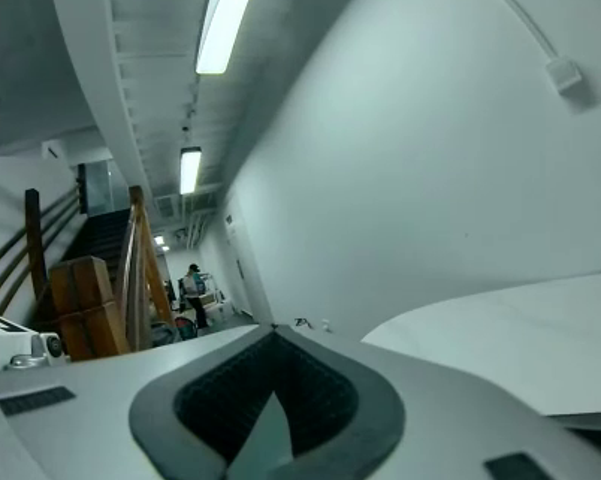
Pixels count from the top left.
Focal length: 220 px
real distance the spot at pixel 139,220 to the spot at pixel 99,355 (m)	2.03
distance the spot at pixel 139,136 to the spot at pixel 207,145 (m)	0.79
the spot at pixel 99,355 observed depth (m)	0.49
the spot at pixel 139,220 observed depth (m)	2.08
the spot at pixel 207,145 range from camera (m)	2.34
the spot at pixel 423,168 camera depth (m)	0.84
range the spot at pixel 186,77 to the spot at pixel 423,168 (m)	1.69
